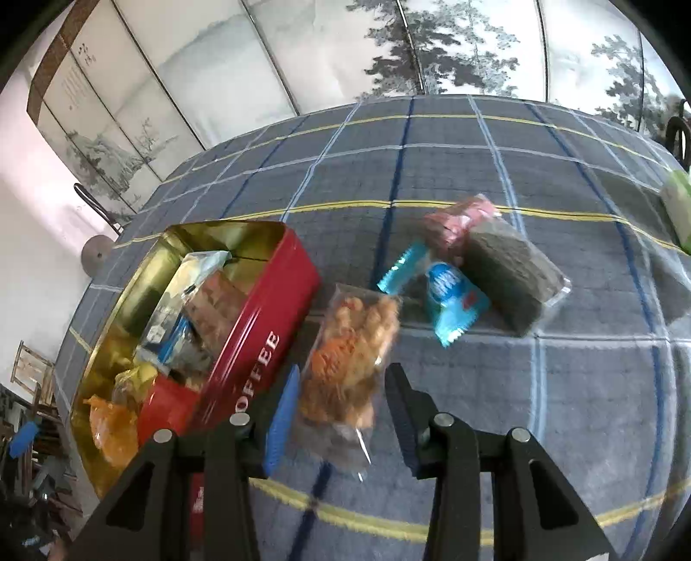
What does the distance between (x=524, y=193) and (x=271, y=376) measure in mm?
243

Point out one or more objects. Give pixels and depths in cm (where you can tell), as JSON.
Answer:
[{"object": "tin", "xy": [264, 328], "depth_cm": 14.0}, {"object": "pink packet", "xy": [458, 220], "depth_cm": 14.0}, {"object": "green packet", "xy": [678, 207]}, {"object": "blue packet", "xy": [454, 302], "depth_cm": 13.1}, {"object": "small teal packet", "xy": [402, 270], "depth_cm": 14.9}]

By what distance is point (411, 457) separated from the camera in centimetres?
6.8

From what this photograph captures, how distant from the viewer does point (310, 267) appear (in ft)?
0.570

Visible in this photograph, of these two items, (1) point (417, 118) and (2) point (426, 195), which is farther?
(1) point (417, 118)

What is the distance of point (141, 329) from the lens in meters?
0.216

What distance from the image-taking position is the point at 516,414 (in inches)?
4.07

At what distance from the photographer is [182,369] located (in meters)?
0.160

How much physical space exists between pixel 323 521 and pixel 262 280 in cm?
13.3

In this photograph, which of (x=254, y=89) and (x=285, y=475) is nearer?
(x=285, y=475)

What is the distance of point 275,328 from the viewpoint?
14.9cm

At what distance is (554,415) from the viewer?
9.4cm

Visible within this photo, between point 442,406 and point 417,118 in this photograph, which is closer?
point 442,406

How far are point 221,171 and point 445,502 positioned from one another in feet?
1.684

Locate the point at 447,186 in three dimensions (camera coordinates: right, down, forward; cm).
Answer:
(9.3, -9.8, 20.5)

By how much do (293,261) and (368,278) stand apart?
0.051 m

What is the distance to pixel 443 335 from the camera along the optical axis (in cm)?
13.0

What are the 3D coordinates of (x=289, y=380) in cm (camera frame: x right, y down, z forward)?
(-2.0, 3.2, 9.8)
